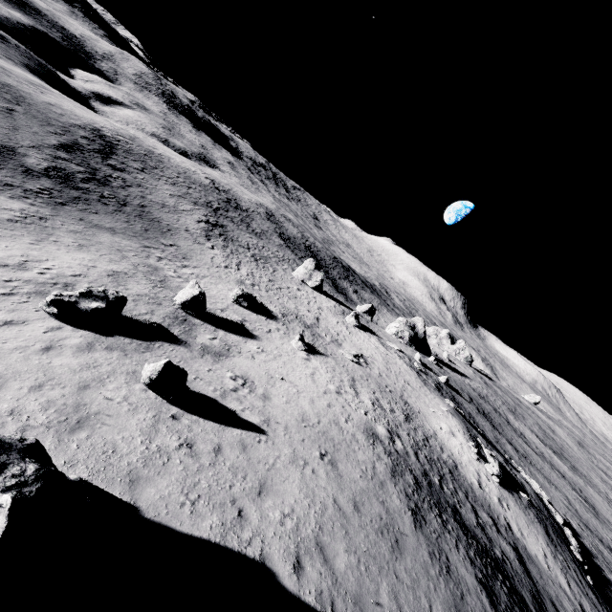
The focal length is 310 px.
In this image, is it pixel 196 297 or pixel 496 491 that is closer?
pixel 196 297

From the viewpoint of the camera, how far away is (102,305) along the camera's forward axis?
14641 mm

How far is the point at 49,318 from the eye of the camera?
13234 millimetres

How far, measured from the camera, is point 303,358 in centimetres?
2591

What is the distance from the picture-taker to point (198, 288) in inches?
882

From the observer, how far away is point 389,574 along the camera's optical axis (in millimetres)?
9984

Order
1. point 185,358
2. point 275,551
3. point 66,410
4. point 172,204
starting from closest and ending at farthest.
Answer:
point 275,551, point 66,410, point 185,358, point 172,204

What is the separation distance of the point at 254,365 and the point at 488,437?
38324 millimetres

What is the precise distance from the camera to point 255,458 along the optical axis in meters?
11.2

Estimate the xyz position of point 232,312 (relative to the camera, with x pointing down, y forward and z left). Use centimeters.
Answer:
(56, 2764, 661)

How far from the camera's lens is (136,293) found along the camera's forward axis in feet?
68.1

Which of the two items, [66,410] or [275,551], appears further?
[66,410]

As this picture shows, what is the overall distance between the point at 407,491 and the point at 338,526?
6.52 meters

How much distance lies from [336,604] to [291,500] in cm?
289

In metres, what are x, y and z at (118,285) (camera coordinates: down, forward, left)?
(-1.37, 20.44, 12.55)

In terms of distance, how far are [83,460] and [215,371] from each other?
26.7ft

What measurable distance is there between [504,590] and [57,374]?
66.6 feet

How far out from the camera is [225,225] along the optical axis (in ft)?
188

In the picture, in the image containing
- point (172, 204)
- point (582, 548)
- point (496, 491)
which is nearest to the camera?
point (496, 491)

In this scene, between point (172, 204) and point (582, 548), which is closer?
point (582, 548)

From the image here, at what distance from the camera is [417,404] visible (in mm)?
30203

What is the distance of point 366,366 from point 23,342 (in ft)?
91.5

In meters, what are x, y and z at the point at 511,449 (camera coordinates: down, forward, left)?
(21.62, 45.97, -30.81)
